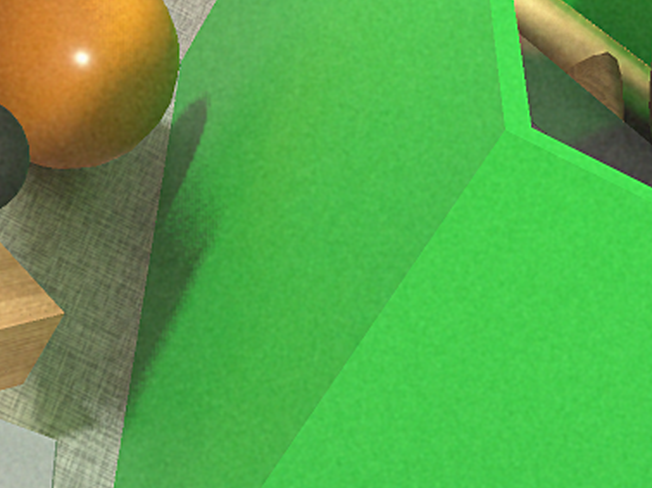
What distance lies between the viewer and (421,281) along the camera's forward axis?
46.7cm

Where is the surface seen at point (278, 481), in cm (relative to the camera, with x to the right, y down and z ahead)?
(-1.1, 5.6, 49.9)

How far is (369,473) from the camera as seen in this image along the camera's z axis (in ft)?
1.630

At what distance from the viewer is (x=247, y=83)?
0.732m

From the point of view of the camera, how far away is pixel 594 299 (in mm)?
469

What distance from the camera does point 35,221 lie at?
2.429 ft

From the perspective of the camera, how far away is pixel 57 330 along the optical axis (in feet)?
2.289

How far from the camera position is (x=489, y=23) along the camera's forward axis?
492 mm

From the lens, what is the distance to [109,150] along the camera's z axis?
74.8 centimetres

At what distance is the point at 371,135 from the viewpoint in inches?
21.51
